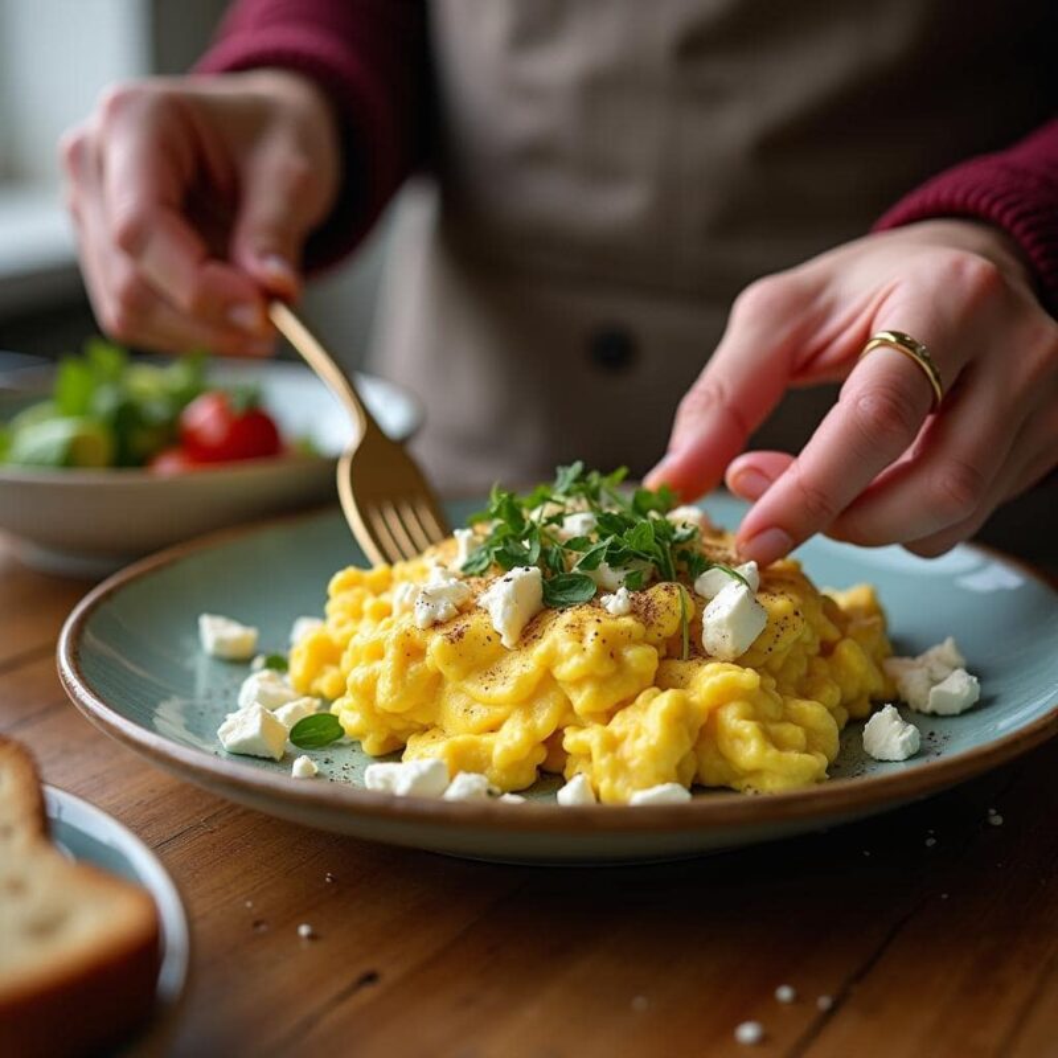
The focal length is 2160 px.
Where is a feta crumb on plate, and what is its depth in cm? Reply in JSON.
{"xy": [935, 680], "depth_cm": 51.0}
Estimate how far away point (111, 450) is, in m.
0.73
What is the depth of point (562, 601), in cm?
48.5
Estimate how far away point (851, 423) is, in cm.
50.0
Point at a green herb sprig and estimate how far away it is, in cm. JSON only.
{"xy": [581, 556], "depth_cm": 49.9}
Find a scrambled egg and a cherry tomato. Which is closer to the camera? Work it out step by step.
Scrambled egg: at (598, 683), depth ≈ 46.2 cm
Cherry tomato: at (226, 430), depth ≈ 74.3 cm
Comparison: 46.2 < 74.3
Answer: scrambled egg
